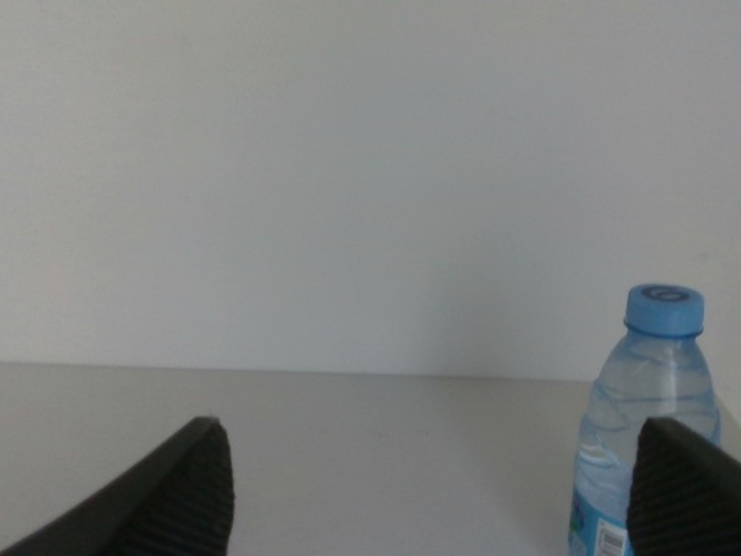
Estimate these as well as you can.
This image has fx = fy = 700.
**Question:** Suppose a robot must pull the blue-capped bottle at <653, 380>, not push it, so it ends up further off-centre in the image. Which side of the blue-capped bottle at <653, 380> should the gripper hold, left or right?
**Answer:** right

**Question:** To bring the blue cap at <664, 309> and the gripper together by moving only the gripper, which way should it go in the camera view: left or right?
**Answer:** right

